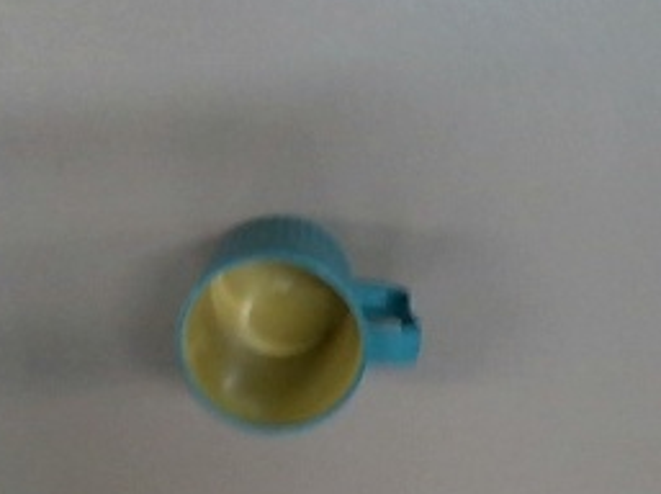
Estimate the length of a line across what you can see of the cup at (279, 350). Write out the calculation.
Real size ≈ 9.4 cm
Edge pixels: (229, 419), (346, 262)
Apparent size = sqrt((346 - 229)^2 + (419 - 262)^2) = 196 px
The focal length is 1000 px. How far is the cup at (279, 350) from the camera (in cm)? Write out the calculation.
Distance from the camera = focal length * real size / apparent size = 1000 * 9.4 / 196 = 48.0 cm
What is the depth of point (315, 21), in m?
0.47
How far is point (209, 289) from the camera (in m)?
0.49
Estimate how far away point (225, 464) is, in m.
0.56
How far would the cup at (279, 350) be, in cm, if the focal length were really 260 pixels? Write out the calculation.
Distance from the camera = focal length * real size / apparent size = 260 * 9.4 / 196 = 12.5 cm
